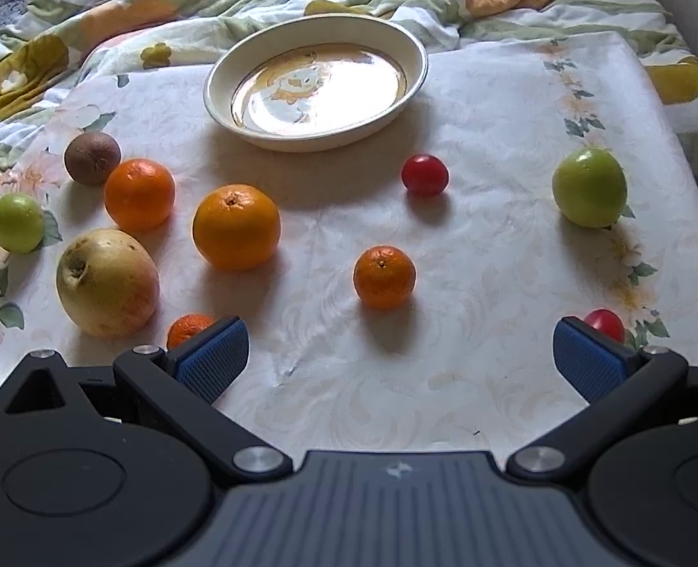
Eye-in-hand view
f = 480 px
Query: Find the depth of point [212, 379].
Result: 0.112 m
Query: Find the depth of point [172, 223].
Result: 0.349 m
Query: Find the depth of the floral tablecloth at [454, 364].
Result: 0.267 m
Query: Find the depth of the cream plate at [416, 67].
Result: 0.383 m
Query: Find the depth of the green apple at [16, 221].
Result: 0.322 m
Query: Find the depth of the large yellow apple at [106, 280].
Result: 0.262 m
